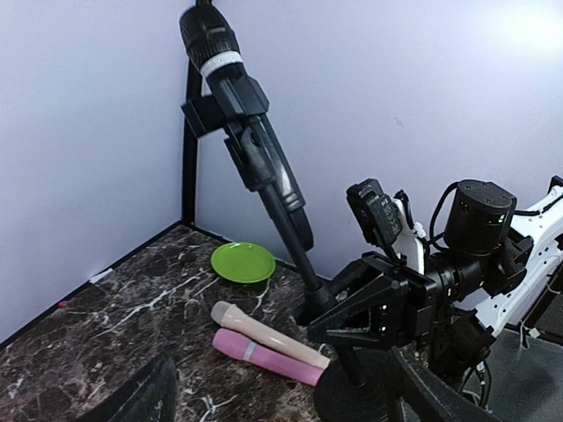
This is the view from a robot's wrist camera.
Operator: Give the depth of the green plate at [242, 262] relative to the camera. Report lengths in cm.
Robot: 72 centimeters
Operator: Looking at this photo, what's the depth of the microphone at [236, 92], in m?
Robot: 0.20 meters
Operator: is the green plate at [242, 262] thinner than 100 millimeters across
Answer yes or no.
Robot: No
